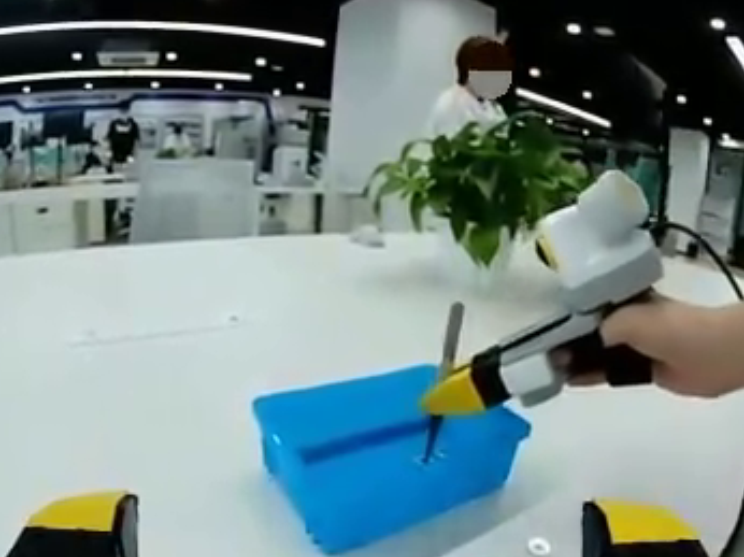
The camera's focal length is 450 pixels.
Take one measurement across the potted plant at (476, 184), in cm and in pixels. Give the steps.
Physical span ≈ 22.5 cm
Edges: (439, 138), (518, 237)
Span in the image = √((518 − 439)² + (237 − 138)²) = 127 px
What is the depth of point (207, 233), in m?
1.61
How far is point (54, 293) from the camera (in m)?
0.63
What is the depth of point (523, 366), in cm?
25.6
